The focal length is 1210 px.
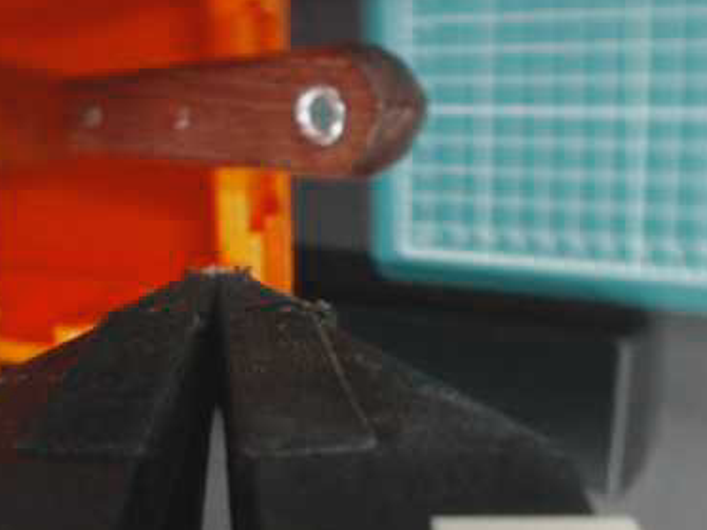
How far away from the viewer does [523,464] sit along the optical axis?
0.093m

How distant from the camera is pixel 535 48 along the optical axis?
407mm

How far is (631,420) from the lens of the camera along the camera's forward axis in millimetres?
103

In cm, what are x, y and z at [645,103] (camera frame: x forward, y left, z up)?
(39.3, -9.2, 5.1)

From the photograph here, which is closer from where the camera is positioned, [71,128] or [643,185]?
[71,128]

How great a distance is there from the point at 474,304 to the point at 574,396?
0.325 metres

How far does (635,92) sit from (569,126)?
0.079 ft

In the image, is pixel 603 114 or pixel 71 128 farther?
pixel 603 114

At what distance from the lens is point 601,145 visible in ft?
1.321

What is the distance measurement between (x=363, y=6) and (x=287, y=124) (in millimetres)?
204

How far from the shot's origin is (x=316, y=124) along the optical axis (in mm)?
234

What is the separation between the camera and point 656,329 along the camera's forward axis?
0.406 meters

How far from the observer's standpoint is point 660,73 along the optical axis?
1.278 feet

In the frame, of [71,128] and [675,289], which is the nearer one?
[71,128]

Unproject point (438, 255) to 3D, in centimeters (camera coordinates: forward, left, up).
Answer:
(43.6, -3.0, 0.3)

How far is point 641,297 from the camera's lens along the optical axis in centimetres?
40.4

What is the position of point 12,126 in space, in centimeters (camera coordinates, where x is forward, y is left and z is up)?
(28.6, 8.2, 3.4)

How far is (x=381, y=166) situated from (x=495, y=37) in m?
0.191

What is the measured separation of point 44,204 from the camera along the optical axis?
0.309m

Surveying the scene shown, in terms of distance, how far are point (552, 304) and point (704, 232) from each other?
2.19 inches

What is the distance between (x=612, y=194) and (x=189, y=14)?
17.2 centimetres
